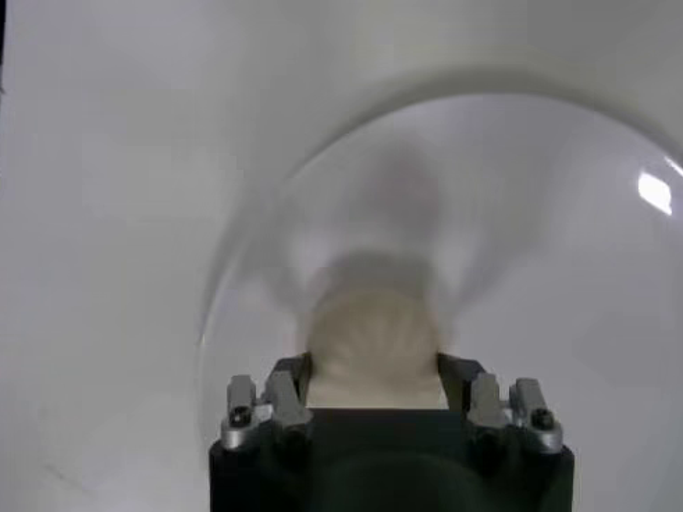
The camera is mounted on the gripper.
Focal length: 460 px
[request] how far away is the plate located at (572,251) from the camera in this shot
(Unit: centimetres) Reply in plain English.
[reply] The camera sees the plate located at (572,251) at a depth of 25 centimetres.
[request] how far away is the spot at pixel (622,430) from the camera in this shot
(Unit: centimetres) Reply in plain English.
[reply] The camera sees the spot at pixel (622,430) at a depth of 26 centimetres.
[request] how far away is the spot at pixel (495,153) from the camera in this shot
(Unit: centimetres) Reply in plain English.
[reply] The camera sees the spot at pixel (495,153) at a depth of 24 centimetres.
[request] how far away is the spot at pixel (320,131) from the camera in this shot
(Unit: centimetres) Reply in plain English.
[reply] The camera sees the spot at pixel (320,131) at a depth of 25 centimetres.
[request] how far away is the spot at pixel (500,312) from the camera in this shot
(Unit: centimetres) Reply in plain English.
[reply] The camera sees the spot at pixel (500,312) at a depth of 26 centimetres.
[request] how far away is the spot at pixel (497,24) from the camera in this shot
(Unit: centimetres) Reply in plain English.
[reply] The camera sees the spot at pixel (497,24) at a depth of 25 centimetres.
